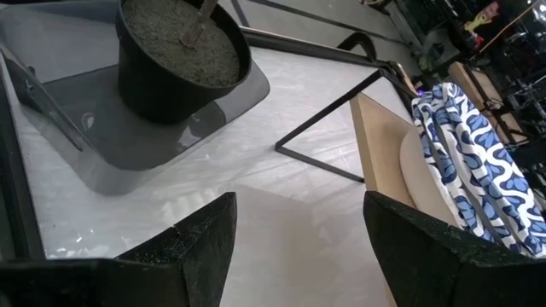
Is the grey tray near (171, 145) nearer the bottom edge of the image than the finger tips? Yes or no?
No.

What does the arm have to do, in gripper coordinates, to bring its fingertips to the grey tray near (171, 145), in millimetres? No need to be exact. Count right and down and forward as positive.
-122, 35, 186

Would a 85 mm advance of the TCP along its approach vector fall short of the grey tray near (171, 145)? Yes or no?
Yes.

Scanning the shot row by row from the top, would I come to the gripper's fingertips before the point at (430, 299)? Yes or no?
Yes.

